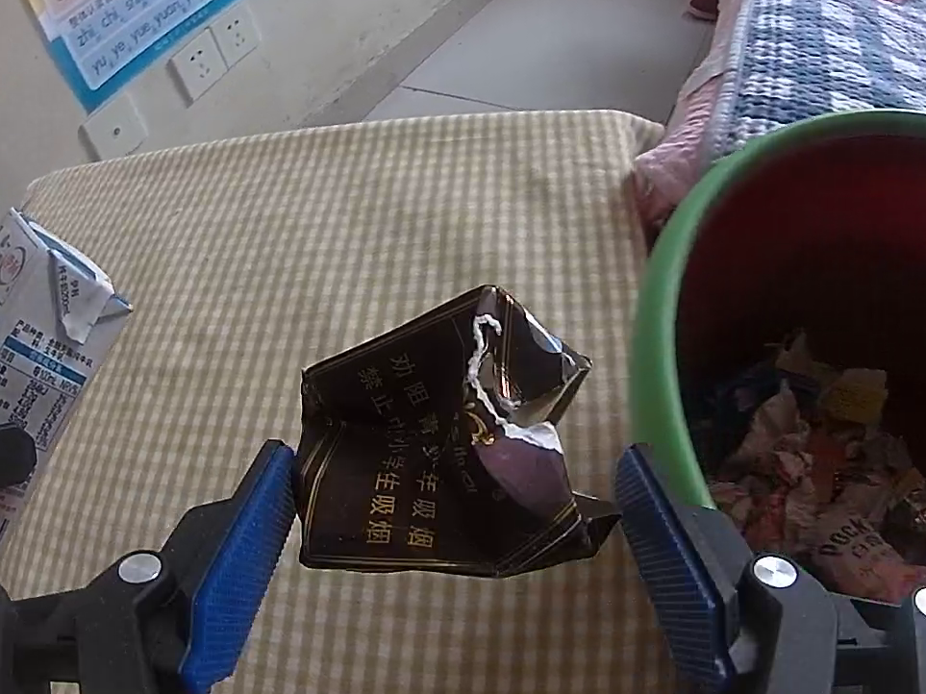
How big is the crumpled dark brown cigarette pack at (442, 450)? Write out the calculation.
Physical span ≈ 4.8 cm
Edges: (419, 316), (464, 576)
Span in the image = √((464 - 419)² + (576 - 316)²) = 264 px
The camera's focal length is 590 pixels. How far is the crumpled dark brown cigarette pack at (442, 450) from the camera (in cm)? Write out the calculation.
Depth = focal length × physical span / span in the image = 590 × 4.8 / 264 = 10.7 cm
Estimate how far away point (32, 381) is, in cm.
13.4
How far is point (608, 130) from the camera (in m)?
0.39
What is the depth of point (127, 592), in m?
0.07
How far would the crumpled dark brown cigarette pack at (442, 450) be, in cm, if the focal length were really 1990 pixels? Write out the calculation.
Depth = focal length × physical span / span in the image = 1990 × 4.8 / 264 = 36.2 cm
